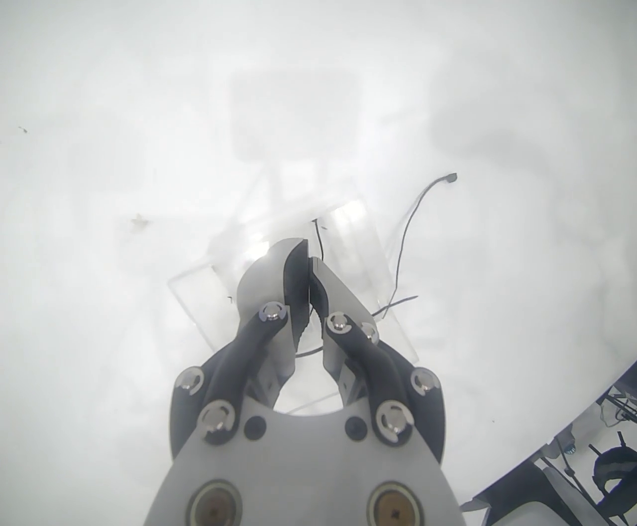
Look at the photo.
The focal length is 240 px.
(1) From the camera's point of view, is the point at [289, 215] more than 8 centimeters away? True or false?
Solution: true
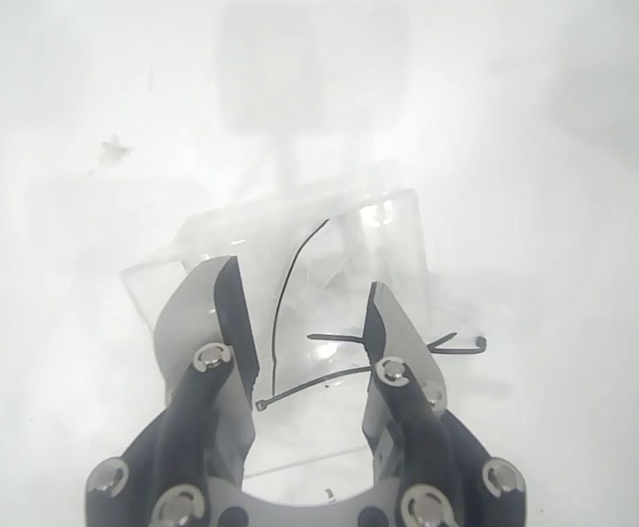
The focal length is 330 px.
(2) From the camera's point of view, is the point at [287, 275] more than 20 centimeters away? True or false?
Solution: false
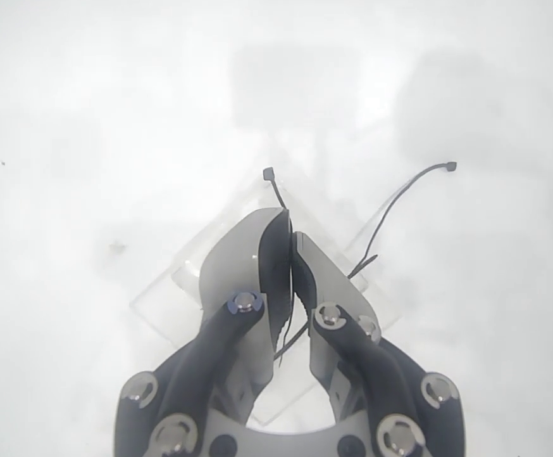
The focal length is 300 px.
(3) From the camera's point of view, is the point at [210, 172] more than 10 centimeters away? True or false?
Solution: true
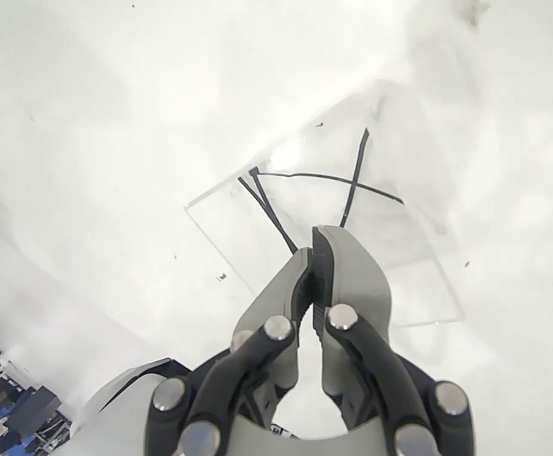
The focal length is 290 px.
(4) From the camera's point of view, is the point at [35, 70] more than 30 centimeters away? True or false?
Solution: false
